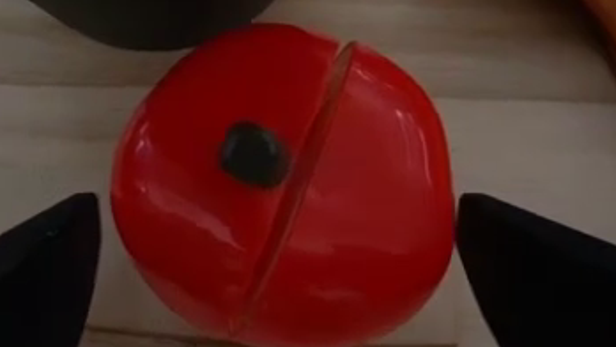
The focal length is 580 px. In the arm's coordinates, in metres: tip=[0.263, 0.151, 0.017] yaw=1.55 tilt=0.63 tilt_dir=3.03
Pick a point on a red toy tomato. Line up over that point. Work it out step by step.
Red toy tomato: at (277, 209)
Spot straight below the gripper: (281, 226)
Offset right in the picture ≈ -0.004 m
Offset up in the picture ≈ 0.000 m
Picture right, in the arm's axes = (cos(yaw), sin(yaw)) = (cos(1.55), sin(1.55)) = (0.021, 1.000)
Picture up, in the arm's axes = (-sin(yaw), cos(yaw)) = (-1.000, 0.021)
Move = offset right · picture right + offset up · picture up = -0.004 · (0.021, 1.000) + 0.000 · (-1.000, 0.021) = (0.000, -0.004) m
New position = tip + move = (0.263, 0.151) + (0.000, -0.004) = (0.263, 0.147) m
Length of the move = √(0.000² + (-0.004)²) = 0.004 m
Already lined up (within 0.02 m)? 0.004 < 0.02, so yes
